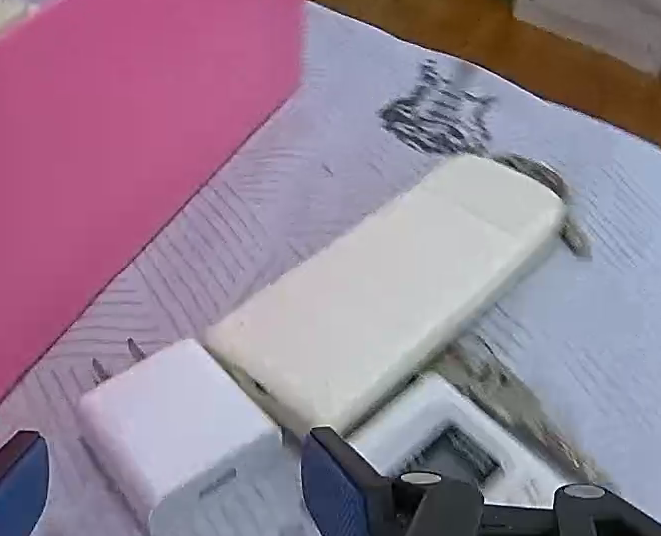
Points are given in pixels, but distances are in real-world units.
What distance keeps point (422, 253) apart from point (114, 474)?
123mm

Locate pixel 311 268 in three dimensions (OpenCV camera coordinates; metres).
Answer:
(-0.006, 0.000, 0.237)

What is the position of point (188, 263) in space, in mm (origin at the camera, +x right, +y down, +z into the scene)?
(-50, -2, 257)

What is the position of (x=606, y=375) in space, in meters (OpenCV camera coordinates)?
(0.096, 0.036, 0.240)

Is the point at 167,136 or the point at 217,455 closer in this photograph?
the point at 217,455

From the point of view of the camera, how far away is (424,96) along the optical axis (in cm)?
34.4

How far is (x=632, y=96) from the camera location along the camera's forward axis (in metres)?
1.81

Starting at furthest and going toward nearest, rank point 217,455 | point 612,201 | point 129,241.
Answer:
point 612,201 → point 129,241 → point 217,455

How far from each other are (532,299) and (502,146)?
0.09 metres

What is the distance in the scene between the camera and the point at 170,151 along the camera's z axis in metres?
0.25

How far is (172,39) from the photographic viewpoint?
8.55 inches

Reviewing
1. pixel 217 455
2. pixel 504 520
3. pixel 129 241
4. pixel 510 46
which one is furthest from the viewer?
pixel 510 46

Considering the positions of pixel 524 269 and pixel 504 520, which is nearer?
pixel 504 520

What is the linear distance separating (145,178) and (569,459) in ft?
0.54

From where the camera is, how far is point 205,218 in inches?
10.77

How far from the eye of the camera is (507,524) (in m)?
0.09

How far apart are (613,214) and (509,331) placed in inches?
3.50

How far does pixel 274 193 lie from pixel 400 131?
7.2 cm

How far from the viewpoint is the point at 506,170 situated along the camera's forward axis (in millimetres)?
286

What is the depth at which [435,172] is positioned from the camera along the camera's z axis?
11.11 inches

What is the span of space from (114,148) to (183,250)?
0.06 metres

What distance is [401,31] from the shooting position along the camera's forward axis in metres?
1.92

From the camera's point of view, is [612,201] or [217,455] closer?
[217,455]
